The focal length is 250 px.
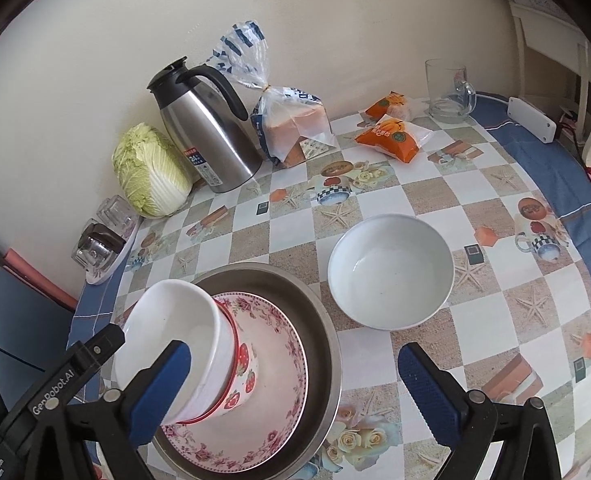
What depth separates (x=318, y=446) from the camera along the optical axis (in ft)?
0.430

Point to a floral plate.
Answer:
[275,442]

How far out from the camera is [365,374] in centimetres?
20.4

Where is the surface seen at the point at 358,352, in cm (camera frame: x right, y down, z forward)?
(6.2, 10.9, 22.1)

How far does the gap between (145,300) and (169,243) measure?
302mm

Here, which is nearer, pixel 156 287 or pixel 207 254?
pixel 156 287

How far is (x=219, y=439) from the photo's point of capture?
176 mm

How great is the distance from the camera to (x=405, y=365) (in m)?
0.091

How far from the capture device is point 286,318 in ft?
0.680

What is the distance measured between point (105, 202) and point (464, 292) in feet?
2.824

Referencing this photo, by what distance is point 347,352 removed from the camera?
225 mm

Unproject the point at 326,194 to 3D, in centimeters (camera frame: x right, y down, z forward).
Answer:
(4.6, -6.8, 36.7)

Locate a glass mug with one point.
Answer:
(447, 93)

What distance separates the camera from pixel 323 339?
0.608ft

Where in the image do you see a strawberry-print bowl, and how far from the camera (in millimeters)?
(243, 373), 164 millimeters

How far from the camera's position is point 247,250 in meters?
0.360

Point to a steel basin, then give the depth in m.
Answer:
(324, 319), 0.194 m

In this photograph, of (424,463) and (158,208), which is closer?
(424,463)

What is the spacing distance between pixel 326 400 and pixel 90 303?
0.671m

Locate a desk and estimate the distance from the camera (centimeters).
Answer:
(389,202), 31.6 centimeters

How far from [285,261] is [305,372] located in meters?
0.169

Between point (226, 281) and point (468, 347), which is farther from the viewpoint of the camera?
point (226, 281)
